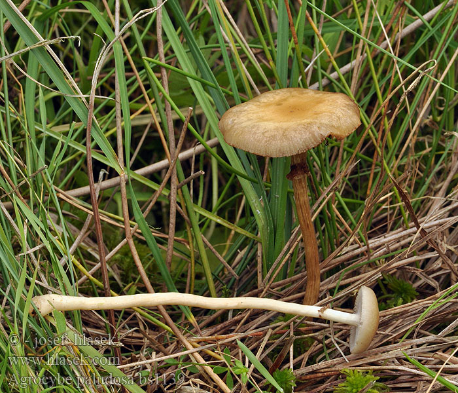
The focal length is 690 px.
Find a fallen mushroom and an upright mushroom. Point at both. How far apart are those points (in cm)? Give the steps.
Fallen mushroom: pixel (356, 318), depth ≈ 19.2 cm
Upright mushroom: pixel (294, 139), depth ≈ 17.9 cm
Gap in the image plane ≈ 5.2 cm
Depth gap = 19.2 − 17.9 = 1.3 cm
Straight-line distance = √(gap in the image plane² + depth gap²) = √(5.2² + 1.3²) = 5.4 cm
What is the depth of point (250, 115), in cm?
19.2
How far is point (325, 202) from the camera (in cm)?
21.8
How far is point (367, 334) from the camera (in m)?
0.19
